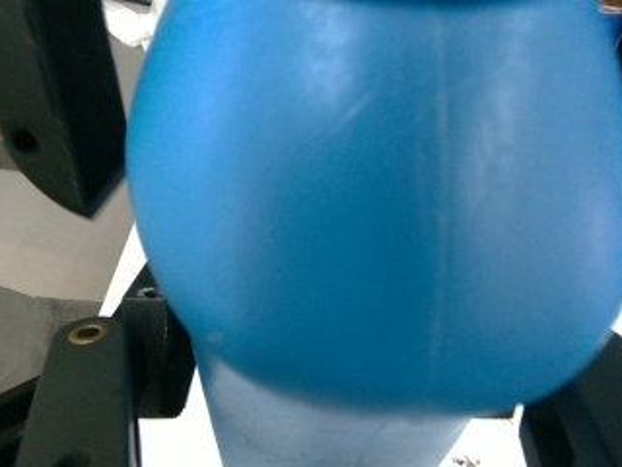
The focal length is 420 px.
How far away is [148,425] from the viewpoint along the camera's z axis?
0.236 meters

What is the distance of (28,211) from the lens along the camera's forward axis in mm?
1147

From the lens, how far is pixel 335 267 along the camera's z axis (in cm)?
4.9

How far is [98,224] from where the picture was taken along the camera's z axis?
45.13 inches

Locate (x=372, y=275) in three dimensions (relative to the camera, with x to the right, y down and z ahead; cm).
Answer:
(0.7, 0.5, 5.0)

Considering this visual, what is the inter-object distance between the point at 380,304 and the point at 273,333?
0.013 m

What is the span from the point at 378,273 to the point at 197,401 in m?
0.233

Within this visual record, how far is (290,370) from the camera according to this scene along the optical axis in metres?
0.054

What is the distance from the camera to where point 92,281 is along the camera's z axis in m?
1.034

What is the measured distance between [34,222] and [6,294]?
0.921 metres

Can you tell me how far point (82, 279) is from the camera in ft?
3.391

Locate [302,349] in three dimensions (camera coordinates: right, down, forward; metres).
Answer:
(-0.001, 0.014, 0.053)

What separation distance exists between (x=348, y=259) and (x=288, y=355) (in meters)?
0.015

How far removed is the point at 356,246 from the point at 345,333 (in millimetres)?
11

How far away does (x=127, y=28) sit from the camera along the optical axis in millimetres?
1731

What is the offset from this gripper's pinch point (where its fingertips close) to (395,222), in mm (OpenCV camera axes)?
(12, -8, -65)

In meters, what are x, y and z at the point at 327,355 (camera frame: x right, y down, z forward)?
(0.002, 0.015, 0.053)

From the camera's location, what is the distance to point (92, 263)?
1.064 m
